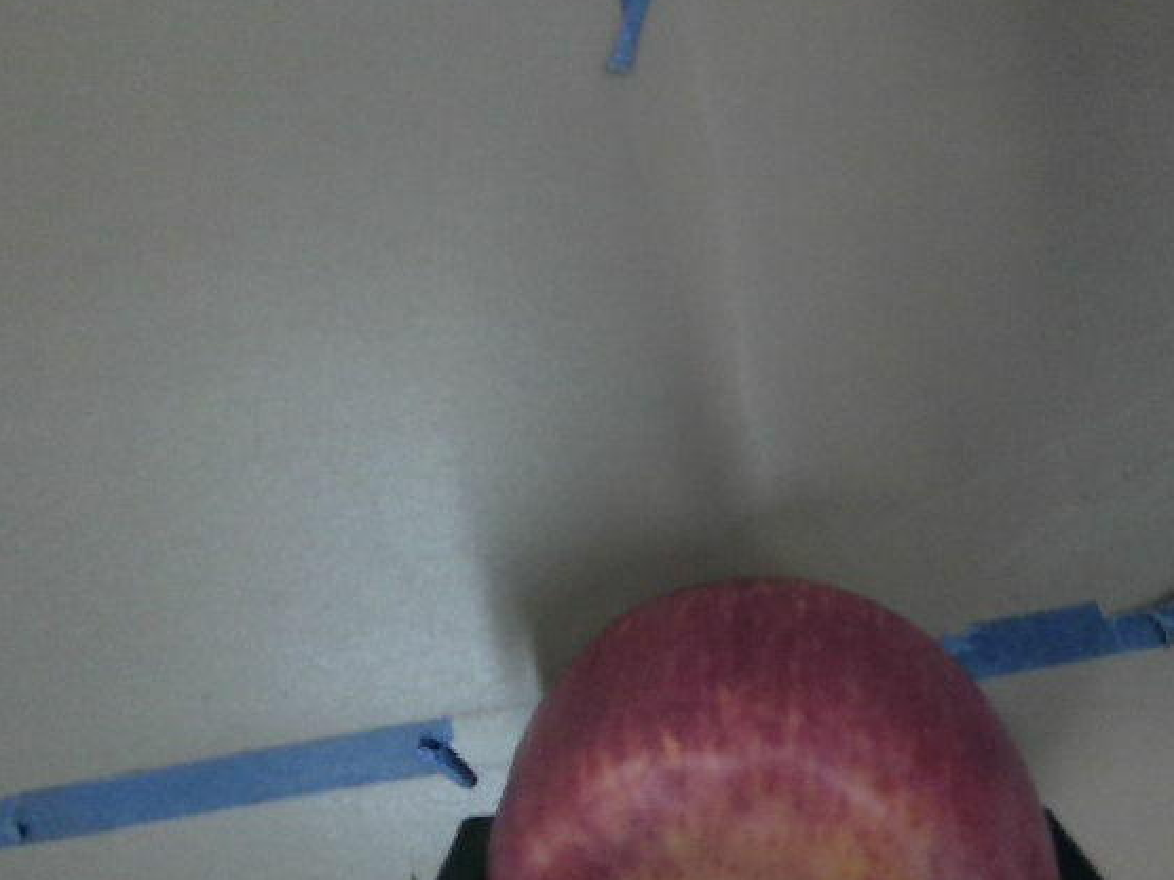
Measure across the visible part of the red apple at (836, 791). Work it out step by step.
Real size ≈ 6.9 cm
Endpoints: (505, 791), (1033, 791)
Size in pixels = 1033 - 505 = 528 px
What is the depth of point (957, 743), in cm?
12.1
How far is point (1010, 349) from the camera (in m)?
0.153
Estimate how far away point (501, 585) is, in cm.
16.4
